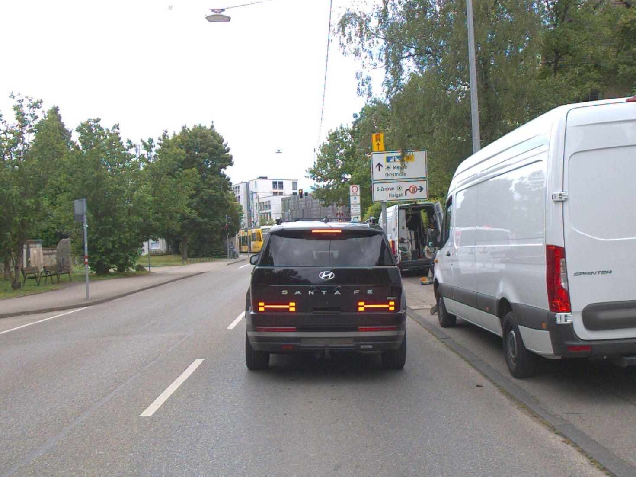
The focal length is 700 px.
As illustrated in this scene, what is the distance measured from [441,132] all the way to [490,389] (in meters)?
15.3

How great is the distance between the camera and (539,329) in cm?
662

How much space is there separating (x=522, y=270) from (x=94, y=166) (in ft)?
97.4

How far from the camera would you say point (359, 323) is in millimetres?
7391

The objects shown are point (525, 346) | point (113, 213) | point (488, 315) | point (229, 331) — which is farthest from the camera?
point (113, 213)

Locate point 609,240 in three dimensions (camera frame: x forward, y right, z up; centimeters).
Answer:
(604, 254, -2)

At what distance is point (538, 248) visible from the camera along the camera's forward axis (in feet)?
21.3

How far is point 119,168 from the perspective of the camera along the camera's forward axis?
3555cm

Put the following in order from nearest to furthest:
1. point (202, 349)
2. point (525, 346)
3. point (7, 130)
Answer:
point (525, 346)
point (202, 349)
point (7, 130)

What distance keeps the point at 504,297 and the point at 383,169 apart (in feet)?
58.0

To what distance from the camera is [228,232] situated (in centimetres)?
7050

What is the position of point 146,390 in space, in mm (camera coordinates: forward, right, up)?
(7128, -1744, -1473)

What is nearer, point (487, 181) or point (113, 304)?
point (487, 181)

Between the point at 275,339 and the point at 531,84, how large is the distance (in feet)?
51.5

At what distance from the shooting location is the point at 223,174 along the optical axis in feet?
204

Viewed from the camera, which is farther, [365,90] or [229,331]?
[365,90]

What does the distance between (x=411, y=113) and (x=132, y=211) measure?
1694 centimetres

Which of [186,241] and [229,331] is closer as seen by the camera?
[229,331]

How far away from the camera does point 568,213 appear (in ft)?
20.0

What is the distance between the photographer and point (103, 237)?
1373 inches

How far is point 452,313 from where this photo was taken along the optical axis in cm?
1156

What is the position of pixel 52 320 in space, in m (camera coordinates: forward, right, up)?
(16.07, -6.06, -1.78)

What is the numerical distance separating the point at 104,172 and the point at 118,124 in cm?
247
